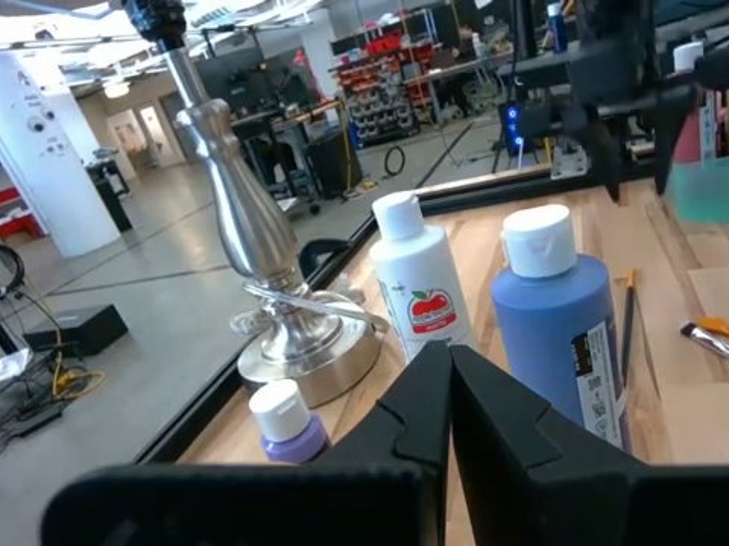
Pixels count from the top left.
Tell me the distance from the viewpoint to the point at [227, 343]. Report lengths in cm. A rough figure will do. 227 centimeters
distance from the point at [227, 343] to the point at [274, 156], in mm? 2044 millimeters
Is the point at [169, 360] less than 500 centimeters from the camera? Yes
